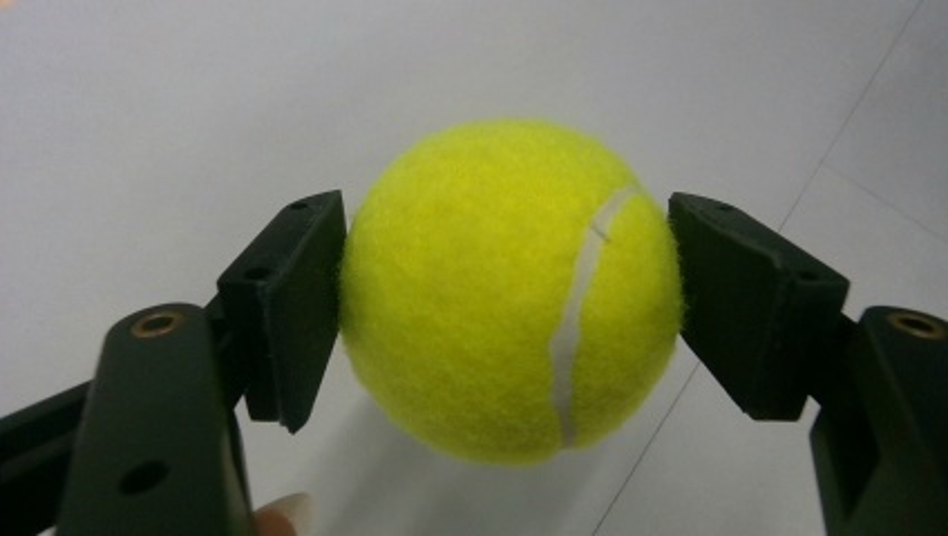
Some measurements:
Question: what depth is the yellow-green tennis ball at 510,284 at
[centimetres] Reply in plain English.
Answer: The yellow-green tennis ball at 510,284 sits 8.0 cm from the camera.

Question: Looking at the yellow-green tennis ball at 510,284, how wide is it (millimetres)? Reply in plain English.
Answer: The span of the yellow-green tennis ball at 510,284 from edge to edge is 66 mm.

